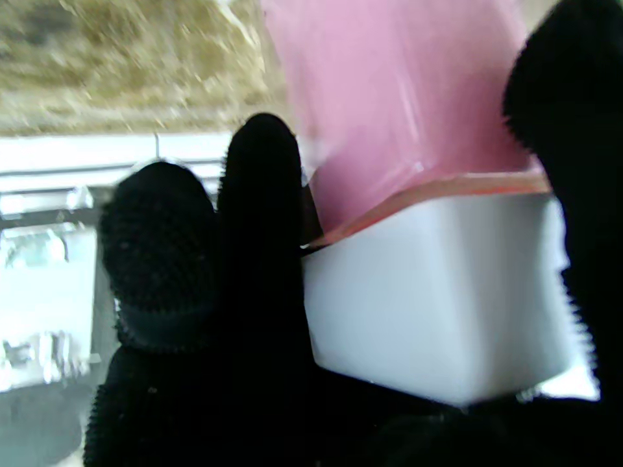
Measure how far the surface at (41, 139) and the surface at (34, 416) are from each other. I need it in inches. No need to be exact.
9

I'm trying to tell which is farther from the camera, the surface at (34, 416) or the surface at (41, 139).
surface at (41, 139)

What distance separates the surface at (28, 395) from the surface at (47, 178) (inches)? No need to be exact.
7

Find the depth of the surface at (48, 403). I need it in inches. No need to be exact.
11

